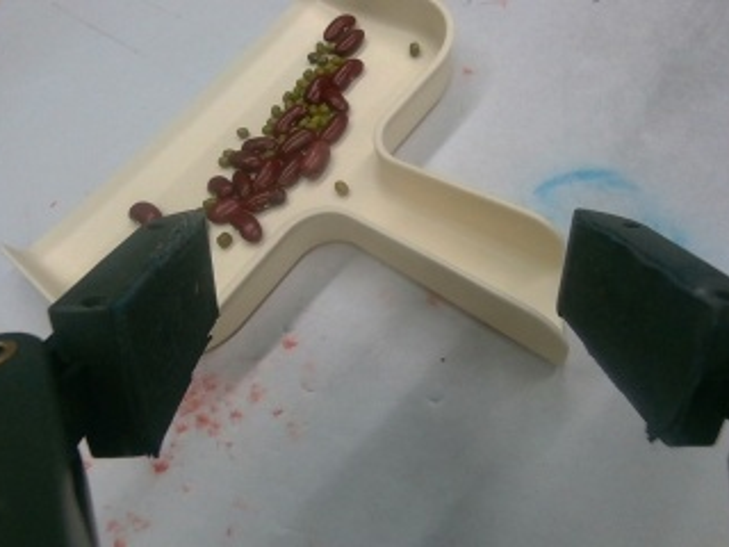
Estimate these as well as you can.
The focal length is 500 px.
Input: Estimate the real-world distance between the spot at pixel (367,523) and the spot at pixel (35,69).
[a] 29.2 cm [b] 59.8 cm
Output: a
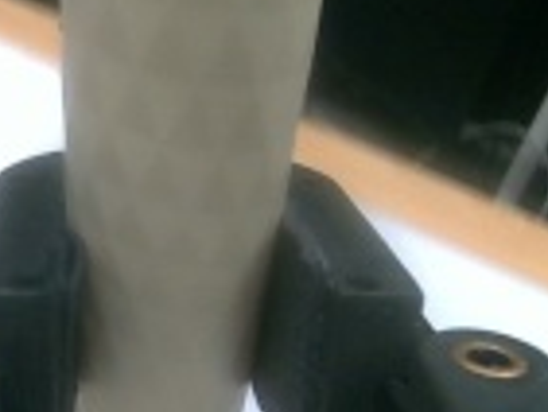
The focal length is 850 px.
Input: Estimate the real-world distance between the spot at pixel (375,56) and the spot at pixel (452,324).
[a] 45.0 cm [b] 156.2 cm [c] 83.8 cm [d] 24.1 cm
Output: b
